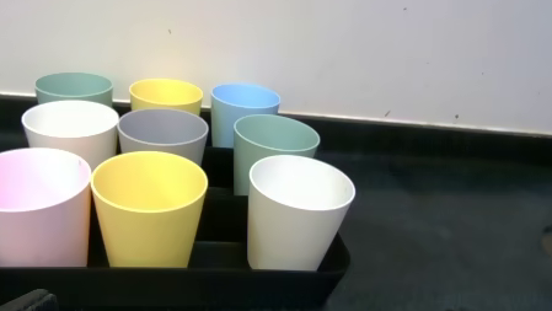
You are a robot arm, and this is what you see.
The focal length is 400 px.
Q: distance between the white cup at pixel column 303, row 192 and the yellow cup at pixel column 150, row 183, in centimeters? 11.4 cm
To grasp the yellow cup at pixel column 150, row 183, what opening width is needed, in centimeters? 6.3 cm
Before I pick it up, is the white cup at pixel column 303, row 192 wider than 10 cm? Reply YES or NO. NO
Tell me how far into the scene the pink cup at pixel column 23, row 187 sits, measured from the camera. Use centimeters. 26.8 cm
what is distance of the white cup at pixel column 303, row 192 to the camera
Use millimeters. 304 mm
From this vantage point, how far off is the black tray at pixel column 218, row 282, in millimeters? 262 mm
